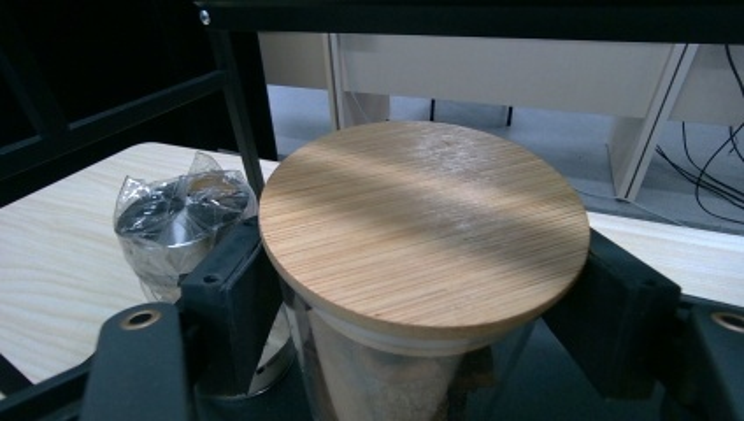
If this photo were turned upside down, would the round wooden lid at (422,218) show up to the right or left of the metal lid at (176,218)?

Left

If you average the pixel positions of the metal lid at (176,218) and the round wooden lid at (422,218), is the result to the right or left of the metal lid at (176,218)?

Right

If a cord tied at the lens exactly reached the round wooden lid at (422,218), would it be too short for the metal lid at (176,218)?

Yes

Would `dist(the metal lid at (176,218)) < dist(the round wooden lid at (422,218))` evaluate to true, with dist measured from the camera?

No

